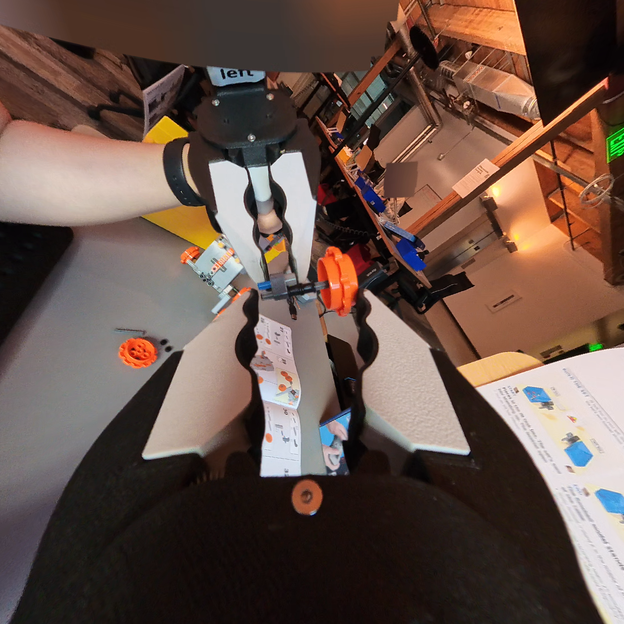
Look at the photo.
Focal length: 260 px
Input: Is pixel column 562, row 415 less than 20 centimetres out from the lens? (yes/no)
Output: no
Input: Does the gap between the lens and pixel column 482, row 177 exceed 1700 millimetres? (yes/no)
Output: yes
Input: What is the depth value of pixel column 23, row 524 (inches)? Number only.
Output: 8.0
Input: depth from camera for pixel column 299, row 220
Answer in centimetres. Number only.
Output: 17.7
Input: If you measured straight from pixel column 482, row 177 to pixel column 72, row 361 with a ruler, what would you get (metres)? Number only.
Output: 3.916
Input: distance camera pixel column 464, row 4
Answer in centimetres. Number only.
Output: 440.5
